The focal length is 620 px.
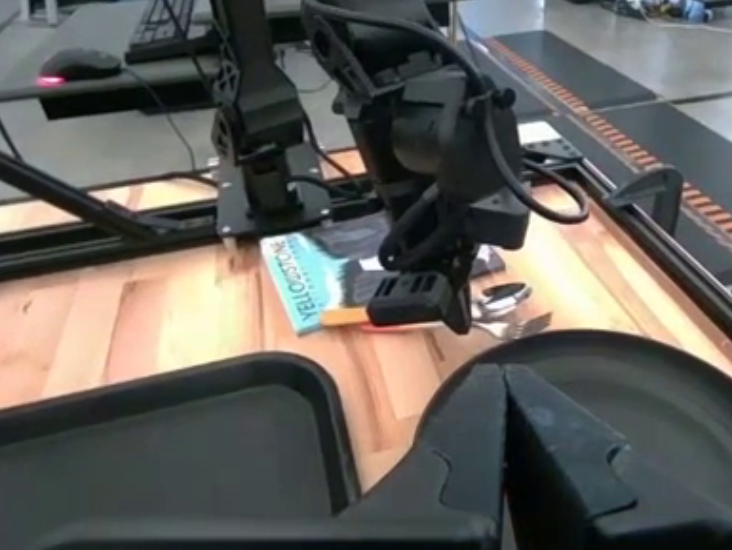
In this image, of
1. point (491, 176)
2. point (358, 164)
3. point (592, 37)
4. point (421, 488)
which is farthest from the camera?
point (592, 37)

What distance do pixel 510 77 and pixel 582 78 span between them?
16.50 inches

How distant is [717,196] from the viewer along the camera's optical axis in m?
2.261

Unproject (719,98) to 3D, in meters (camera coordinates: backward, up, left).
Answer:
(-3.041, 0.939, -1.866)

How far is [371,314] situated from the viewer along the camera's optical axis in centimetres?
43.2

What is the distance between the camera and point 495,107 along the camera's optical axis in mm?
369

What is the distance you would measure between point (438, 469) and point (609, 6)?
537.9cm

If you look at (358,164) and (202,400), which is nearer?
(202,400)

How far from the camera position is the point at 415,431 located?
44.2 centimetres

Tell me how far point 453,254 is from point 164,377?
25.4 cm

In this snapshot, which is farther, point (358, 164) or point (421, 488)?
point (358, 164)

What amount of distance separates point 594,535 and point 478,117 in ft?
1.072

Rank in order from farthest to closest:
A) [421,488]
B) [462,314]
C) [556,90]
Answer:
1. [556,90]
2. [462,314]
3. [421,488]

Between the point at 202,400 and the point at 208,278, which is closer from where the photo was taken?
the point at 202,400

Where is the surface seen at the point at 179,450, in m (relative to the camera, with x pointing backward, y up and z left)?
(-0.481, -0.131, 0.137)

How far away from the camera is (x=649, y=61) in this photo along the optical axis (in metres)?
3.579

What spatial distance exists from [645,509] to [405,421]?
1.399ft

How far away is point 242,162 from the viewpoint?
0.673m

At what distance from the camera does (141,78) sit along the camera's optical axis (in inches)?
40.82

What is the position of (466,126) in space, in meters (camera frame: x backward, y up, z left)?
(-0.360, 0.087, -0.060)

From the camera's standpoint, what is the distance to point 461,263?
46.5 centimetres

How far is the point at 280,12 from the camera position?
3.344ft

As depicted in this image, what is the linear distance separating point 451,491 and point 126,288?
0.653 m
